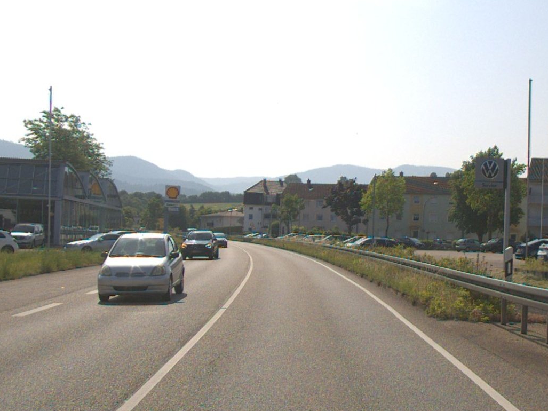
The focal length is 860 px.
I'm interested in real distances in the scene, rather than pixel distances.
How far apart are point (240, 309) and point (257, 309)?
1.42ft

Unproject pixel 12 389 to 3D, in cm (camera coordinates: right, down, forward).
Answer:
(-264, 178, 885)

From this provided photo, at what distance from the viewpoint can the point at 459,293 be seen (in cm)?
1713

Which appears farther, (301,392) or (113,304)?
(113,304)

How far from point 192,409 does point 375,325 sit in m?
7.69

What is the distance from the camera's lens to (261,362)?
35.0 ft

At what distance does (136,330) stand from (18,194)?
2346 inches

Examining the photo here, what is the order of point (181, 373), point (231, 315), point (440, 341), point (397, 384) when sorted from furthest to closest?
1. point (231, 315)
2. point (440, 341)
3. point (181, 373)
4. point (397, 384)

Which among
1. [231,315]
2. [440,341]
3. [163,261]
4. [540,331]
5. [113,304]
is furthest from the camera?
[163,261]

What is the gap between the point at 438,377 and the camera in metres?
9.48

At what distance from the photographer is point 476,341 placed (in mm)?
12656

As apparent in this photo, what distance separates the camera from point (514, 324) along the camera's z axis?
15.5 m

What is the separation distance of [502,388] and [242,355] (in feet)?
12.1

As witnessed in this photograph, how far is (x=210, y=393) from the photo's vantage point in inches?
331

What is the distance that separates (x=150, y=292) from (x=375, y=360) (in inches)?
428

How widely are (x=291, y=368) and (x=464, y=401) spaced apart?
2663mm

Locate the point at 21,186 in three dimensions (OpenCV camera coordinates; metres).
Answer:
(-20.42, -1.42, 71.46)

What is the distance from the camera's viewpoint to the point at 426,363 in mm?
10443

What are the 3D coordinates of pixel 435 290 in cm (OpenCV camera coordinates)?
(343, 172, 1814)

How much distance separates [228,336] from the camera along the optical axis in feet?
43.4

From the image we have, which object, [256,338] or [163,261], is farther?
[163,261]

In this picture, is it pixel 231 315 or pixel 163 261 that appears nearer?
pixel 231 315

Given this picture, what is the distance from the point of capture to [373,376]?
9.45 m
